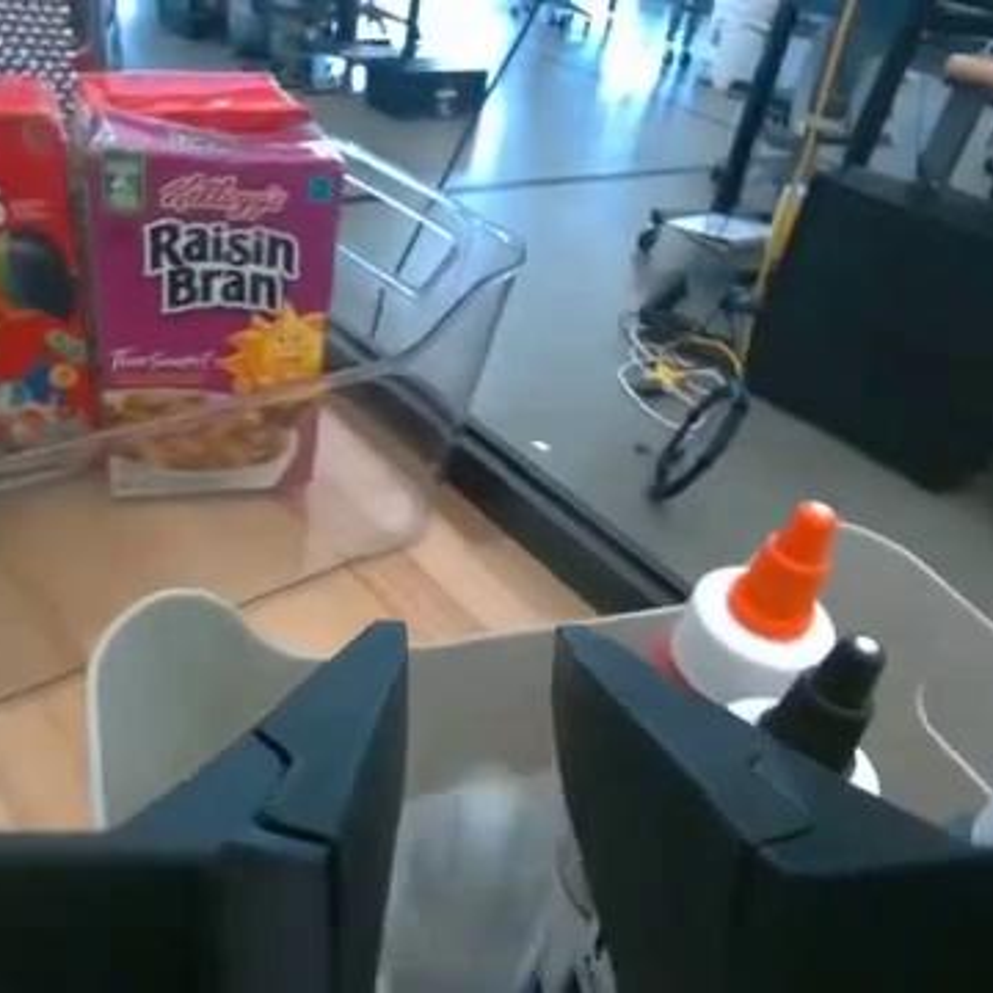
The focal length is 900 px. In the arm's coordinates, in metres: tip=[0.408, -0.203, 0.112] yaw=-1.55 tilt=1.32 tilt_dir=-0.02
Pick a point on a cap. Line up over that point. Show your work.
Cap: pixel (770, 602)
Where the gripper would land: below the picture
Offset right in the picture ≈ 0.062 m
Offset up in the picture ≈ 0.050 m
Picture right, in the arm's axes = (cos(yaw), sin(yaw)) = (cos(-1.55), sin(-1.55)) = (0.021, -1.000)
Picture up, in the arm's axes = (-sin(yaw), cos(yaw)) = (1.000, 0.021)
Move = offset right * picture right + offset up * picture up = 0.062 * (0.021, -1.000) + 0.050 * (1.000, 0.021) = (0.051, -0.061) m
New position = tip + move = (0.408, -0.203) + (0.051, -0.061) = (0.459, -0.264) m
Distance to move = sqrt(0.051^2 + (-0.061)^2) = 0.080 m
Lined up before the move (within 0.02 m)? 0.080 >= 0.02, so no
